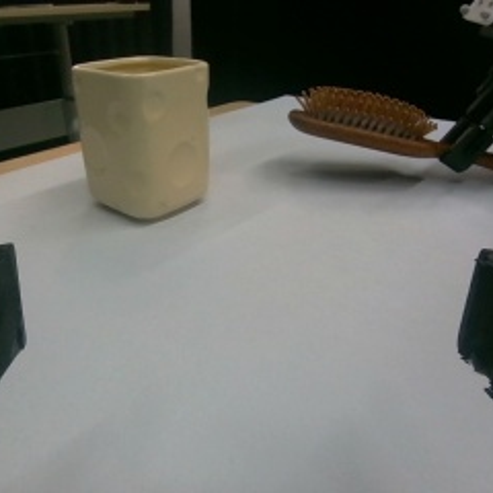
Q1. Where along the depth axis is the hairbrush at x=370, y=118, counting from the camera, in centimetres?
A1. The camera is 38.9 cm from the hairbrush at x=370, y=118.

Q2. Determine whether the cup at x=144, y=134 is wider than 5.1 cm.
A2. Yes.

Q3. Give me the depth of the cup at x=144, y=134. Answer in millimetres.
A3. Close to 308 mm.

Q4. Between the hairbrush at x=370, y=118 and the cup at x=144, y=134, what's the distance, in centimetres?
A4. About 20.7 cm apart.

